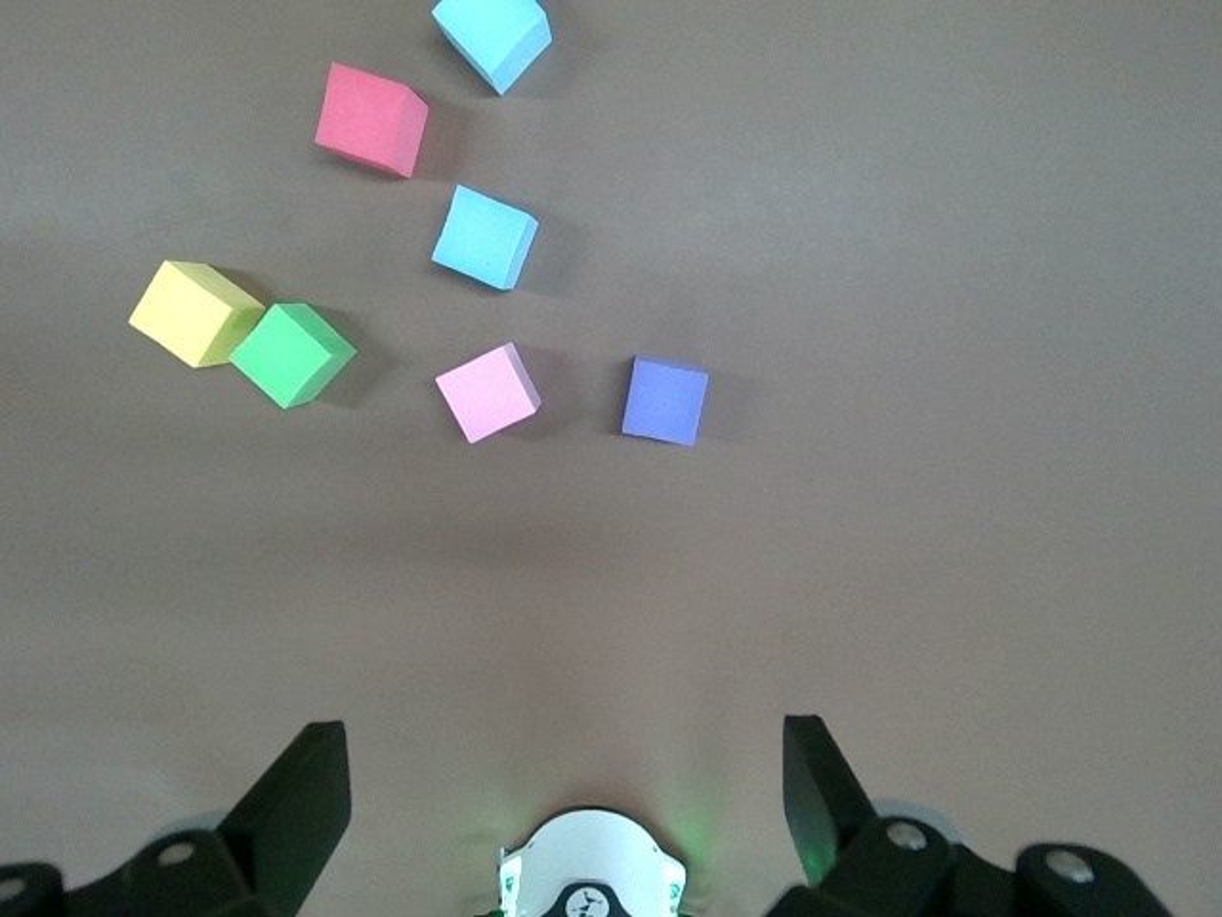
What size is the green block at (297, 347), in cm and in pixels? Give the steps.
Real size ≈ 7.6 cm
Endpoints: (262, 387), (323, 319)
Apparent size = √((323 − 262)² + (387 − 319)²) = 91 px
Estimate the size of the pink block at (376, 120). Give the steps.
Real size ≈ 7.5 cm
Endpoints: (323, 104), (421, 135)
Apparent size = √((421 − 323)² + (135 − 104)²) = 103 px
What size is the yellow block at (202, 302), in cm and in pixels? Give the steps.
Real size ≈ 7.6 cm
Endpoints: (171, 350), (221, 275)
Apparent size = √((221 − 171)² + (350 − 275)²) = 90 px
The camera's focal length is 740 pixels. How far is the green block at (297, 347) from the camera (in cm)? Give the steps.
Depth = focal length × real size / apparent size = 740 × 7.6 / 91 = 61.8 cm
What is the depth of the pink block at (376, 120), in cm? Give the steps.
Depth = focal length × real size / apparent size = 740 × 7.5 / 103 = 53.9 cm
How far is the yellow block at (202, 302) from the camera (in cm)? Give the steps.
Depth = focal length × real size / apparent size = 740 × 7.6 / 90 = 62.5 cm
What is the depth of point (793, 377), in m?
0.65
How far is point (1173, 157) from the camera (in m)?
0.60
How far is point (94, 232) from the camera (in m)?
0.63
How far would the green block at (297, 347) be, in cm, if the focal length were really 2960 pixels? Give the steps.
Depth = focal length × real size / apparent size = 2960 × 7.6 / 91 = 247.2 cm
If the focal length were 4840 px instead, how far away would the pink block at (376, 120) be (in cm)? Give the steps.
Depth = focal length × real size / apparent size = 4840 × 7.5 / 103 = 352.4 cm
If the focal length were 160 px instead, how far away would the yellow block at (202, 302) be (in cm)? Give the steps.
Depth = focal length × real size / apparent size = 160 × 7.6 / 90 = 13.5 cm
